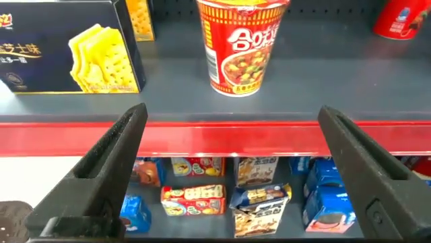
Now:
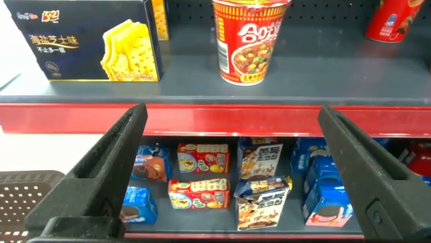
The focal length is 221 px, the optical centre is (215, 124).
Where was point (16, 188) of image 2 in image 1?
out of view
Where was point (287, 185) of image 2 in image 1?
[286, 195]
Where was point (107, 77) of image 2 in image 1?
[80, 89]
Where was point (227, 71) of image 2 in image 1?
[217, 81]
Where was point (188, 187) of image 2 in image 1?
[182, 195]
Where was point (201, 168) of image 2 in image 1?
[196, 171]
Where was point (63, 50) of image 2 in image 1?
[24, 60]
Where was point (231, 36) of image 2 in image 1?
[219, 42]
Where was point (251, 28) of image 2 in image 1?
[243, 34]
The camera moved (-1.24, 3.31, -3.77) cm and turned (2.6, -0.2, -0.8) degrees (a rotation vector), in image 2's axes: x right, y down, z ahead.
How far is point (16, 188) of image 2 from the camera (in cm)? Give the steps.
Match in image 1: out of view, so can't triangulate
Depth ≈ 26.0 cm
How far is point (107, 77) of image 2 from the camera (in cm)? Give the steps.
Match in image 1: (80, 89)
Lens distortion: small
Without the rotation = (80, 89) rotated by (-2.6, 0.2, 0.8) degrees = (82, 97)
Shift in x = 82 − 107 = -25 px
Pixels from centre = 82 − 215 = -133 px
Depth = (focal length × move right − pixels from centre × move ahead) / shift = (221 × (-1.24) − (-133) × (-3.77)) / (-25) = (-274.04 − 501.41) / (-25) = -775.45 / (-25) = 31.0 cm
